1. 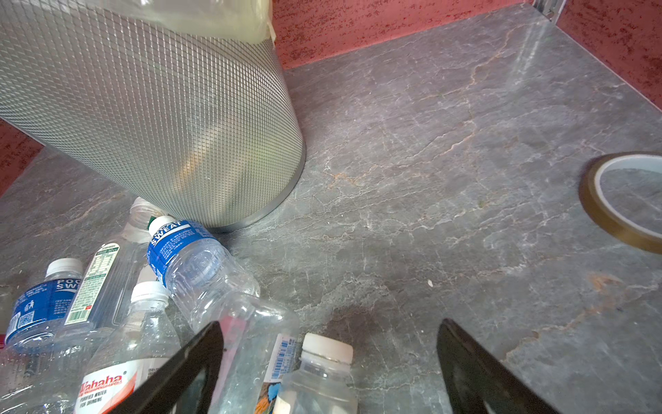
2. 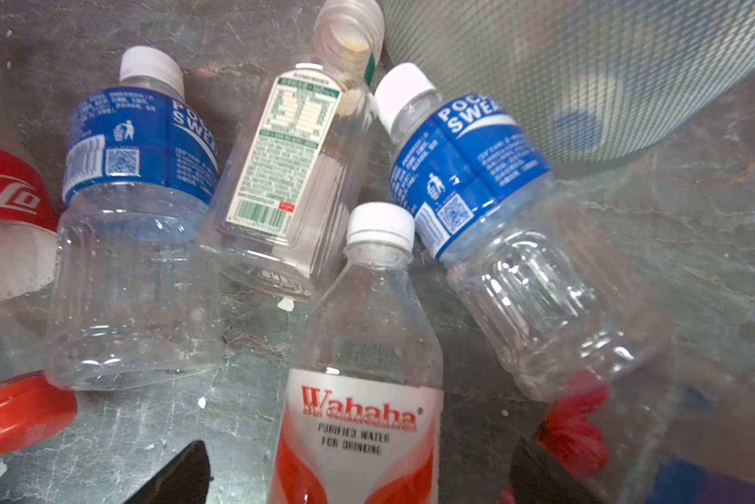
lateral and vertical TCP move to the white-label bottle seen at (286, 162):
3 cm left and 7 cm up
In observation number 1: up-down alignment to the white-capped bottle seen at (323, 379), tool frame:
9 cm down
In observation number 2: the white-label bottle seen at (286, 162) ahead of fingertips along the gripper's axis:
8 cm
